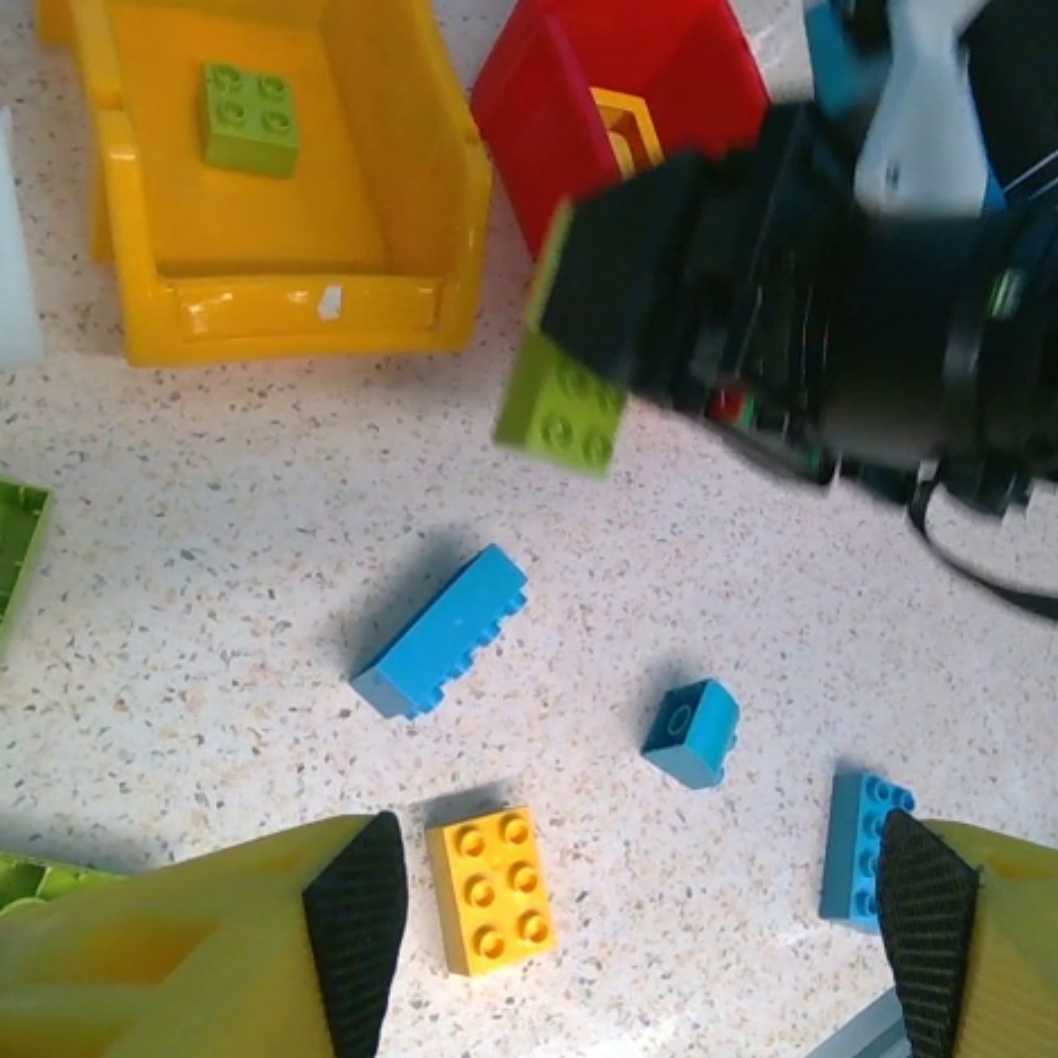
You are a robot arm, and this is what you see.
Prompt: Which of the yellow studded plastic brick located at (492,887) or the blue studded plastic brick located at (441,635) sits with a smaller gap to the image's lower border?
a. the yellow studded plastic brick b. the blue studded plastic brick
Response: a

Prompt: To move the yellow-orange rectangular plastic bin located at (283,316) toward the frame edge it is already nearest, should the wrist yaw left or right?
a. right b. left
Response: a

Prompt: Which side of centre would the yellow-orange rectangular plastic bin located at (283,316) appear on in a copy of this photo wrongly mirrored left-to-right twice, right or left?
a. right b. left
Response: b

